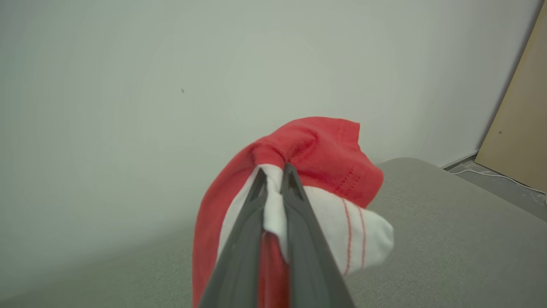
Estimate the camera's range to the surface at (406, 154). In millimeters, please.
Roughly 749 mm from the viewpoint.

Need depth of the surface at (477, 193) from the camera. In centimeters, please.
It's about 44.6 cm away.

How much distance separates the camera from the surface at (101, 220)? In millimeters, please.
430 mm from the camera.

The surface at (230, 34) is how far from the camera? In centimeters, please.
The depth is 38.7 cm.

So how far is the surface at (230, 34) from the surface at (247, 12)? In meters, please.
That's roughly 0.051 m.

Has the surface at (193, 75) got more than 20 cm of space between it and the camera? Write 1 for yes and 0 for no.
1

